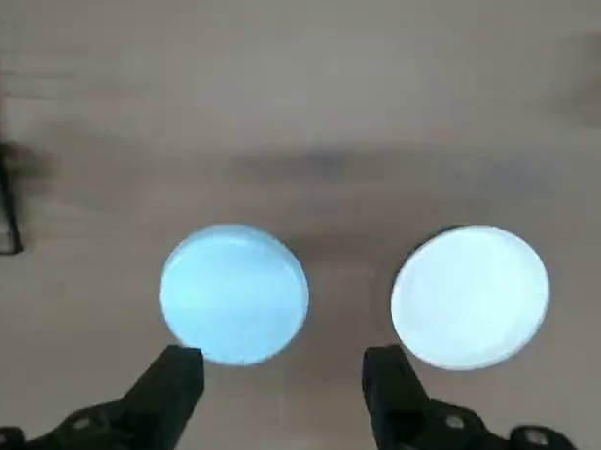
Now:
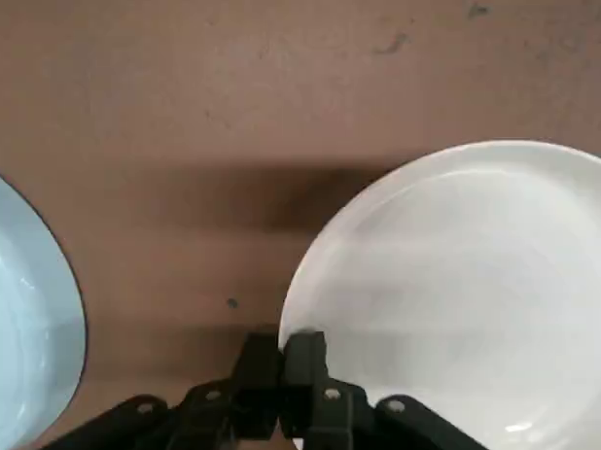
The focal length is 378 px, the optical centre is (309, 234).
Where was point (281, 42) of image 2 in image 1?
[388, 192]
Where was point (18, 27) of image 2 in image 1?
[295, 193]
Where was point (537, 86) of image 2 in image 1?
[481, 200]
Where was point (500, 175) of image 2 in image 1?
[469, 233]
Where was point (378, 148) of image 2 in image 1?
[424, 225]
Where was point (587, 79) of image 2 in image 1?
[499, 197]
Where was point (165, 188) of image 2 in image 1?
[344, 244]
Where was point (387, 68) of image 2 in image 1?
[426, 198]
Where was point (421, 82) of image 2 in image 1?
[439, 202]
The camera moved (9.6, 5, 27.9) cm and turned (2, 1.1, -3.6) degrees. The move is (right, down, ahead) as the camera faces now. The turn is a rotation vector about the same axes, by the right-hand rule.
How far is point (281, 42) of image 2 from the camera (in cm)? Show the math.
Same point in image 1: (388, 192)
Lens distortion: small
Without the rotation = (388, 192) rotated by (-2, -1.1, 3.6) degrees = (382, 210)
Parallax in y = 210 − 42 = 168 px
Pixels from centre = 210 − 234 = -24 px
Depth = (focal length × move down − pixels from centre × move ahead) ÷ parallax = (378 × 5 − (-24) × 27.9) ÷ 168 = (1890 − (-669.6)) ÷ 168 = 2559.6 ÷ 168 = 15.2 cm
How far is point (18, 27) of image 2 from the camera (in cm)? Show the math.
Same point in image 1: (295, 193)
Lens distortion: small
Without the rotation = (295, 193) rotated by (-2, -1.1, 3.6) degrees = (290, 205)
Parallax in x = 290 − 18 = 272 px
Pixels from centre = 290 − 309 = -19 px
Depth = (focal length × move right − pixels from centre × move ahead) ÷ parallax = (378 × 9.6 − (-19) × 27.9) ÷ 272 = (3628.8 − (-530.1)) ÷ 272 = 4158.9 ÷ 272 = 15.3 cm
